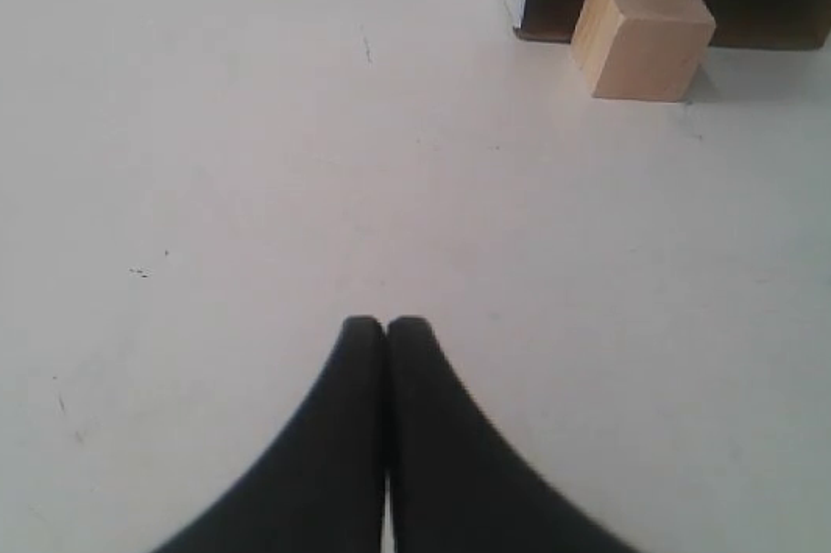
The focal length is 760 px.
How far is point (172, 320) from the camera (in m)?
0.336
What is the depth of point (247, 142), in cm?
43.6
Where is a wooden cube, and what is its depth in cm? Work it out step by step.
Location: (646, 27)
Endpoints: (576, 30), (708, 40)
Apparent size = sqrt((708 - 576)^2 + (40 - 30)^2) = 132 px
Physical size: about 8.5 cm
Depth = focal length * physical size / apparent size = 760 * 8.5 / 132 = 48.9 cm
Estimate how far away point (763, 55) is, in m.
0.588
